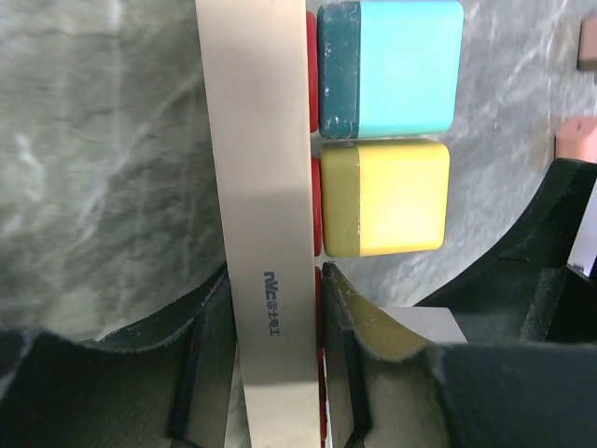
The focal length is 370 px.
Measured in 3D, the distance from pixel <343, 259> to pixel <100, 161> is 132 millimetres.
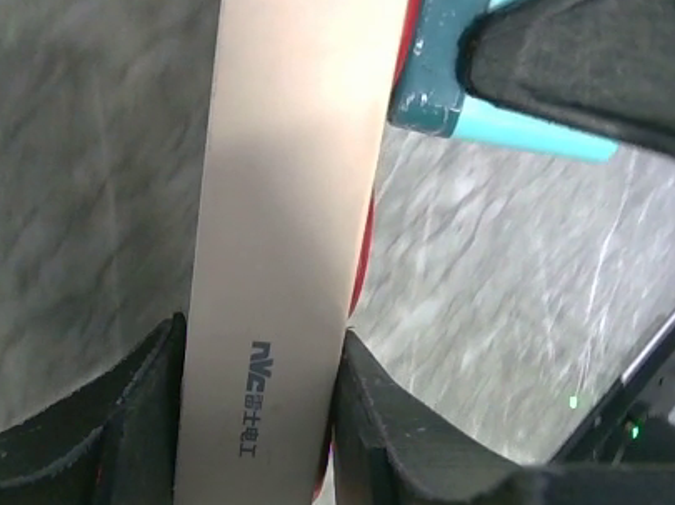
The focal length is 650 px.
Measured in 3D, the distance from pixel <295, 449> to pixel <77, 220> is 67 millimetres.
